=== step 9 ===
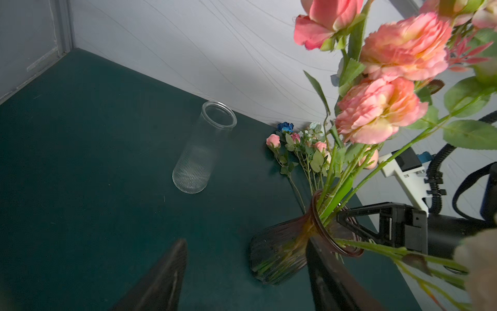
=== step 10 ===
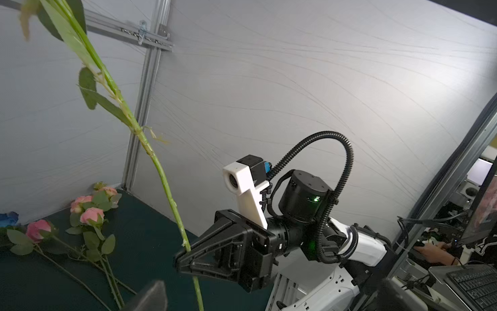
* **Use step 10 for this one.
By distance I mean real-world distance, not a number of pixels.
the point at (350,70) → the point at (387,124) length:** 0.18 meters
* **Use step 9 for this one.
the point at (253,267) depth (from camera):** 0.36 meters
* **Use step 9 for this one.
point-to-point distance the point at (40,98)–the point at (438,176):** 0.73 meters
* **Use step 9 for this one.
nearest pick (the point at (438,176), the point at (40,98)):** the point at (438,176)
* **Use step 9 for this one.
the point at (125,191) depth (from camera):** 0.34 meters
